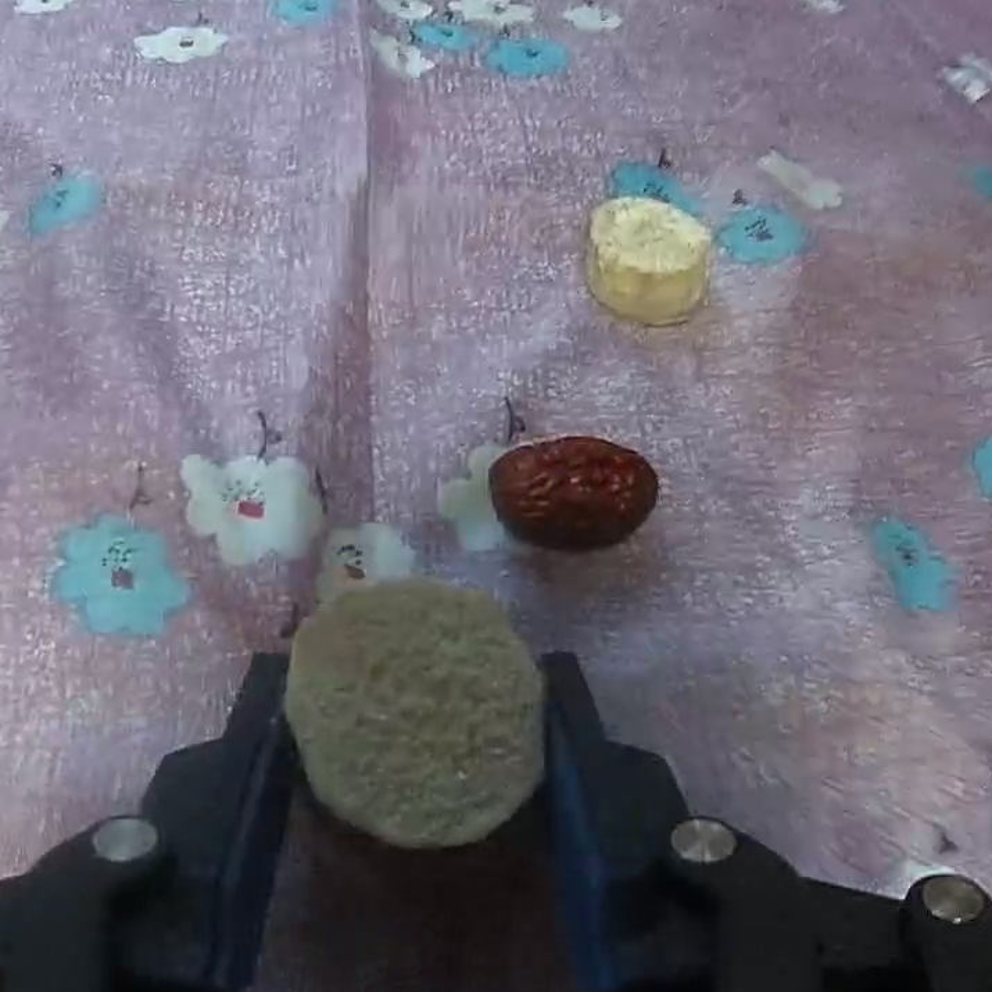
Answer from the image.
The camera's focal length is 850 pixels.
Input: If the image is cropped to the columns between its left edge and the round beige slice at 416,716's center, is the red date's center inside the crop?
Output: No.
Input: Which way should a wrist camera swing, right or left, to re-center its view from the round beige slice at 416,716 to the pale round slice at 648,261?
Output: Right.
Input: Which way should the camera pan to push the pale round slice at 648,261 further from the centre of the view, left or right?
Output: Left.
